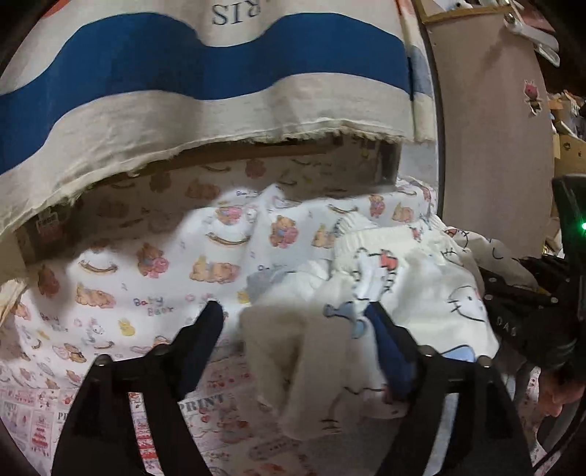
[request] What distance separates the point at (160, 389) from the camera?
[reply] Roughly 0.050 m from the viewpoint.
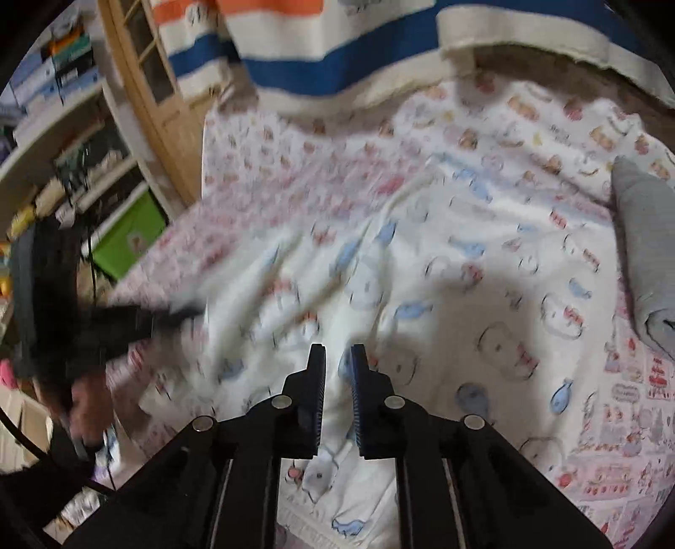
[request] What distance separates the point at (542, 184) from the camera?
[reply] Roughly 0.265 m from the viewpoint.
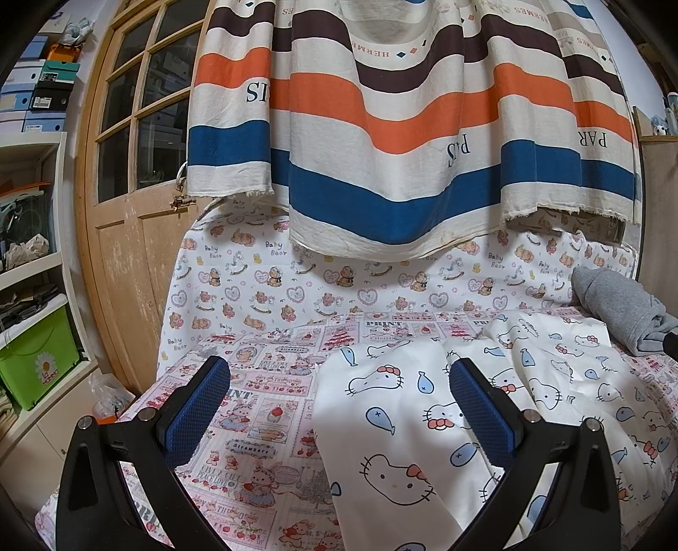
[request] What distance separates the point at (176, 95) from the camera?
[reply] Roughly 0.702 m from the viewpoint.
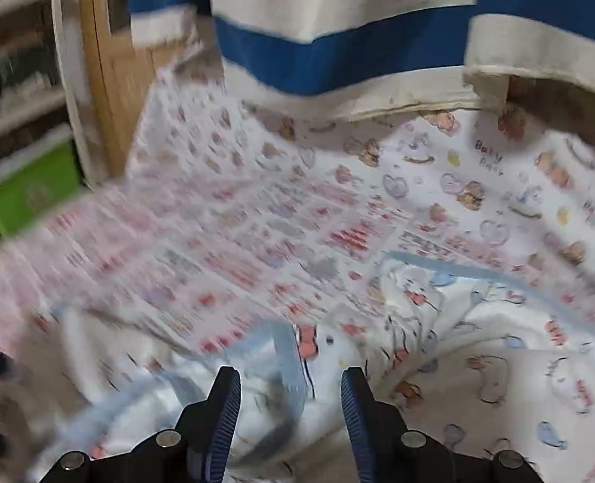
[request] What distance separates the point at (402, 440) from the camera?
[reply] Roughly 0.063 m from the viewpoint.
